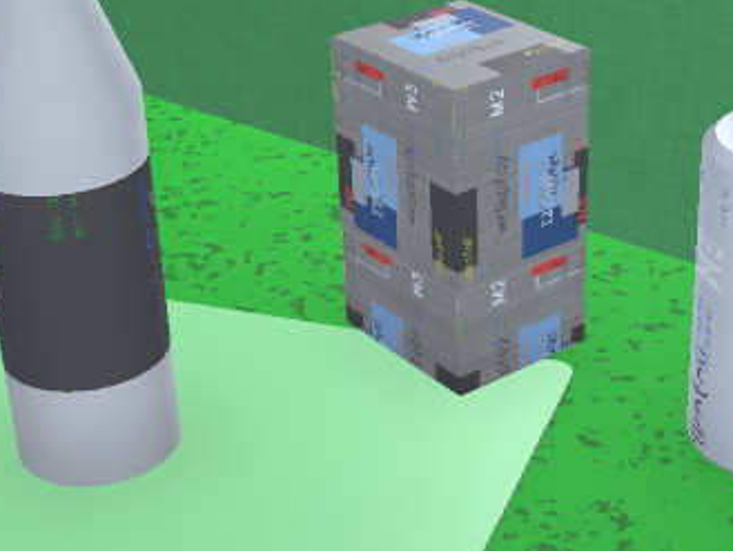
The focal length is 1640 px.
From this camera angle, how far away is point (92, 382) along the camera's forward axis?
0.57m

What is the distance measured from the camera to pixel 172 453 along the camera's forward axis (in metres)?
0.60

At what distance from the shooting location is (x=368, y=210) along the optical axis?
64.1 centimetres

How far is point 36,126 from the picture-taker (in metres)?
0.52

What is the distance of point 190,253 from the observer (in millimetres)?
750
